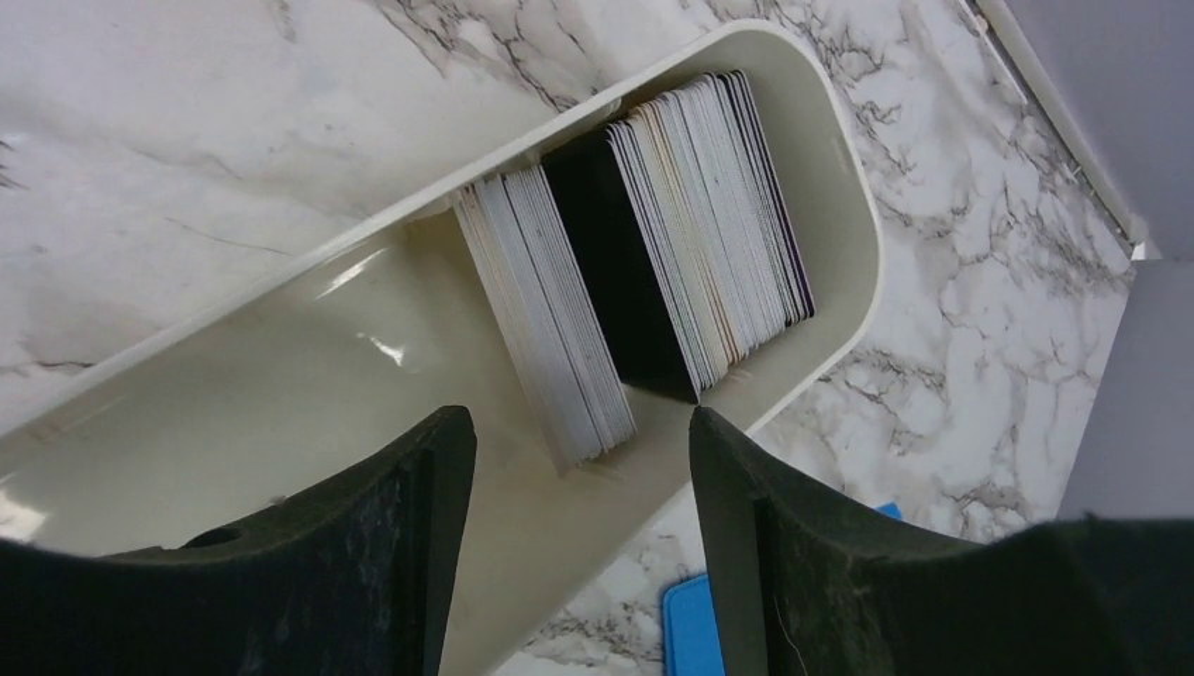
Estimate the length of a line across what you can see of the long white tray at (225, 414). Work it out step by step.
Real span ≈ 9.9 cm
Edge pixels: (373, 217), (575, 590)
Apparent span = √((575 - 373)² + (590 - 217)²) = 424 px
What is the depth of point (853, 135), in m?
0.301
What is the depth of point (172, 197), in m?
0.168
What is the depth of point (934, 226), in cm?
33.6
